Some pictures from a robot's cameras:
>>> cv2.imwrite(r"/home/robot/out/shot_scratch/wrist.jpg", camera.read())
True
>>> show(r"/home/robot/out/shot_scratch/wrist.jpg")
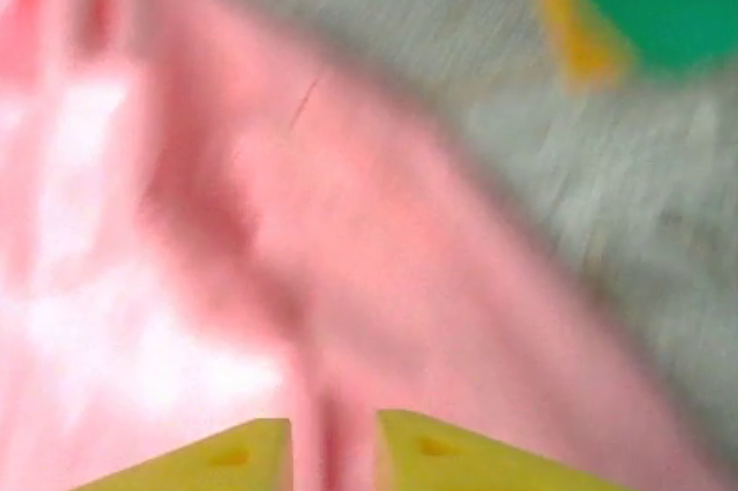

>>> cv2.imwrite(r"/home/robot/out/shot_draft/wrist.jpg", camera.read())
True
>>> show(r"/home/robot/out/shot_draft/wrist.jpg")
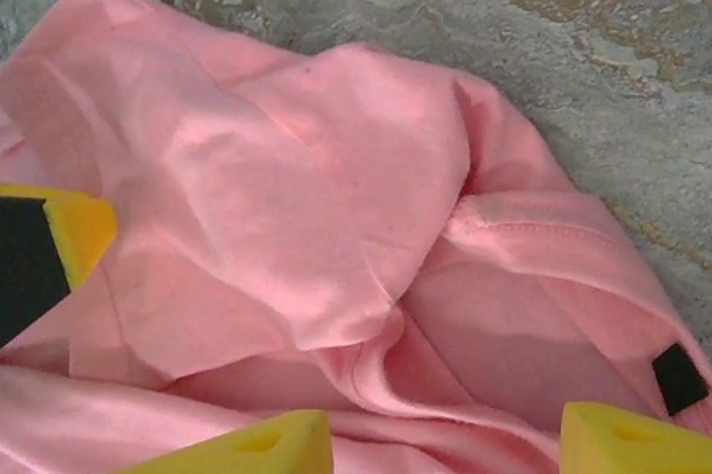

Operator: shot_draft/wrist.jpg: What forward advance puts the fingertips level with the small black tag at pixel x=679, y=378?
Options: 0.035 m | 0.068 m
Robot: 0.068 m
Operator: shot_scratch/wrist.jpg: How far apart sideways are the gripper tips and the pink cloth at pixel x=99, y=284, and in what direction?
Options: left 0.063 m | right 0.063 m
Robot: left 0.063 m
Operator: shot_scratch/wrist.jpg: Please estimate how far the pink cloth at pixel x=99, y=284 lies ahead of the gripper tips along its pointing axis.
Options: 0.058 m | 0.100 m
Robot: 0.100 m
